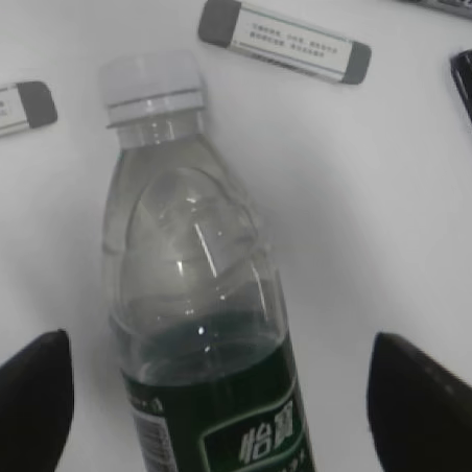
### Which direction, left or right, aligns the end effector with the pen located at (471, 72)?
right

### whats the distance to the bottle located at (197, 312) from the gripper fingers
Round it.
0.04 m

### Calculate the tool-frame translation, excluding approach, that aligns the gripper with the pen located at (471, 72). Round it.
0.10 m right, 0.06 m up

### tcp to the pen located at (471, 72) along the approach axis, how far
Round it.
0.12 m

